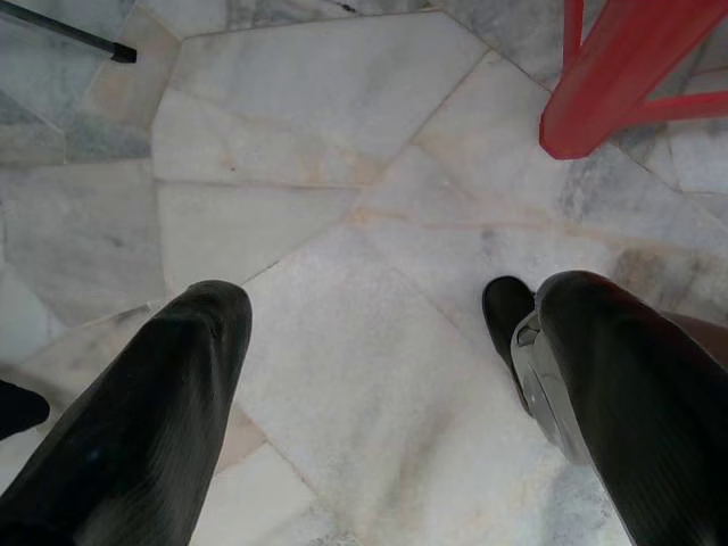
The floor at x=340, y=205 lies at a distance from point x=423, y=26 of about 11.0 in.
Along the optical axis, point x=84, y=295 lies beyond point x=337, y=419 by 3.9 in.
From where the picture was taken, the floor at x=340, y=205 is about 26.1 in away.
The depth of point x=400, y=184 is 25.6 in.
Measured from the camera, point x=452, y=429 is 24.4 in away.
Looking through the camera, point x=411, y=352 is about 25.0 in away.
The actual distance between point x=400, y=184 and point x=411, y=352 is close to 9.2 in.
